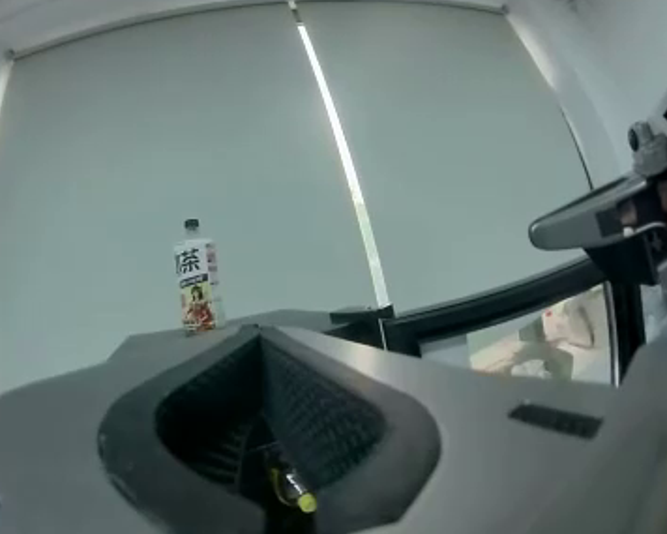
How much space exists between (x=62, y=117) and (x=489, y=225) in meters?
2.393

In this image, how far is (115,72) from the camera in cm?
98.3

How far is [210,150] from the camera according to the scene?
3.712 feet

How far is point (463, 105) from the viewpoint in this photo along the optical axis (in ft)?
4.952

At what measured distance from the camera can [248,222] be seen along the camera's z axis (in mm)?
1173

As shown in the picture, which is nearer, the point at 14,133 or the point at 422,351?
the point at 422,351

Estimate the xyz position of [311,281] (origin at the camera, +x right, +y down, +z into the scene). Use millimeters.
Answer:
(-90, 65, 1239)

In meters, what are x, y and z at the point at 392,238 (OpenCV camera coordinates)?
(0.271, -0.123, 1.334)

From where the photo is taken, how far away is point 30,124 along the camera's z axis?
847 millimetres

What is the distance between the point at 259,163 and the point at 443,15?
182.0cm

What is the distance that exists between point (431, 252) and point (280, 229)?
28.43 inches

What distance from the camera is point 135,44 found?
39.67 inches

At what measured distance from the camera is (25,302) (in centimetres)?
88.5

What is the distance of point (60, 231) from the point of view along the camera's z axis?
3.072ft

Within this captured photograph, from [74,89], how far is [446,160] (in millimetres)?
2135

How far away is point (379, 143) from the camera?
1.340 m

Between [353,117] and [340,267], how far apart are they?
749 millimetres

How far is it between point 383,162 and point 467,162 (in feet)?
1.701

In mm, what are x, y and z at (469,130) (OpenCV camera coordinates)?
(822, -731, 1502)

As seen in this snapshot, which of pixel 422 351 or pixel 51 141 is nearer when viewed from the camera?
pixel 422 351

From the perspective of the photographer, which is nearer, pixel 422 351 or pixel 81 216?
pixel 422 351
